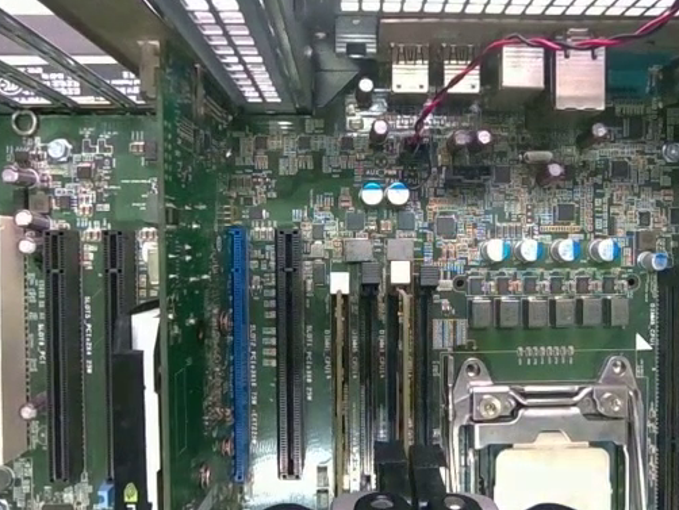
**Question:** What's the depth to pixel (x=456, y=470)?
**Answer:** 19.5 cm

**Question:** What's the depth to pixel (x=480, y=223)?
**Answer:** 19.8 cm

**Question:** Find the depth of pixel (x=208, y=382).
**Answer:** 16.0 cm

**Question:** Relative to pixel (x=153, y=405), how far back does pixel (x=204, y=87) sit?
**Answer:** 2.6 cm

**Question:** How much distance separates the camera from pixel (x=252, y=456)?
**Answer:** 20.0 cm

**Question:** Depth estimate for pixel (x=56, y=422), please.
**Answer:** 19.3 cm

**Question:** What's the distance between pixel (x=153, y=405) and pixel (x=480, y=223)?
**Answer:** 12.8 cm

